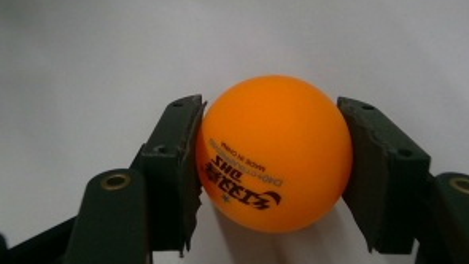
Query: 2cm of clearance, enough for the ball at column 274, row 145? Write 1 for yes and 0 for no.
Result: 0
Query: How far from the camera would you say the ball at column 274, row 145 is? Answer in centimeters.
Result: approx. 6.2cm
